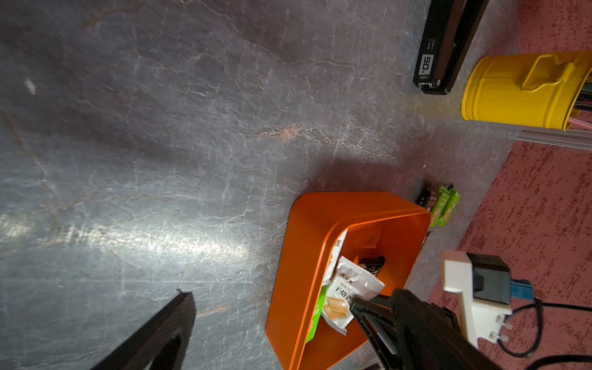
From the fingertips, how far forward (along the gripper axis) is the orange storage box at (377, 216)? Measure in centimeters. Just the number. 9.9
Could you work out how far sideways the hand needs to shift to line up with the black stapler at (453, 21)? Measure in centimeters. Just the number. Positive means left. -16.4
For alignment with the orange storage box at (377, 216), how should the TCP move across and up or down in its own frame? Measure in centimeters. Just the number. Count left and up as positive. -7.8, -2.6
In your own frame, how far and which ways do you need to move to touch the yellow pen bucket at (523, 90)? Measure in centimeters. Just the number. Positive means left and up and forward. -29.9, +6.8, +23.0
